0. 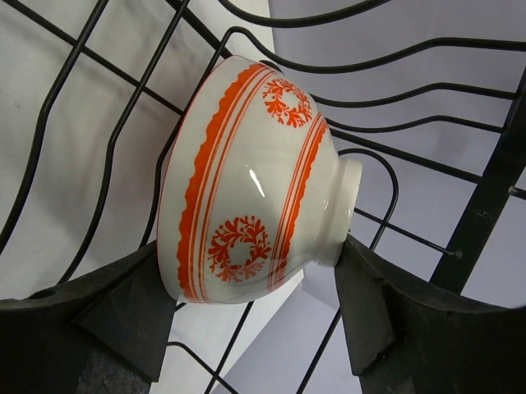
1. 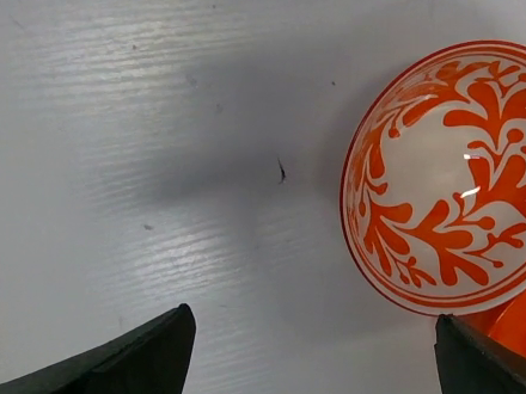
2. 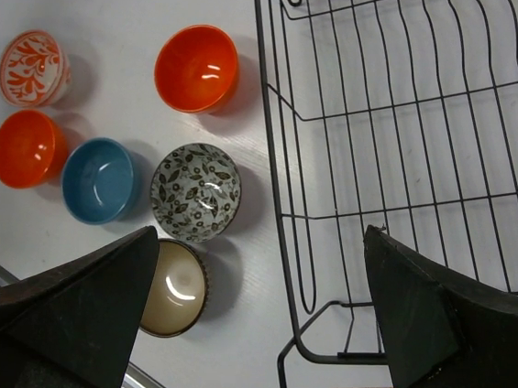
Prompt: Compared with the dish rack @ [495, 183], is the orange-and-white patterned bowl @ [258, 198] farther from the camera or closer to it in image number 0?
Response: closer

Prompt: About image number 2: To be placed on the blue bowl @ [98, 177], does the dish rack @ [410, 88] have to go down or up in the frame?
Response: down

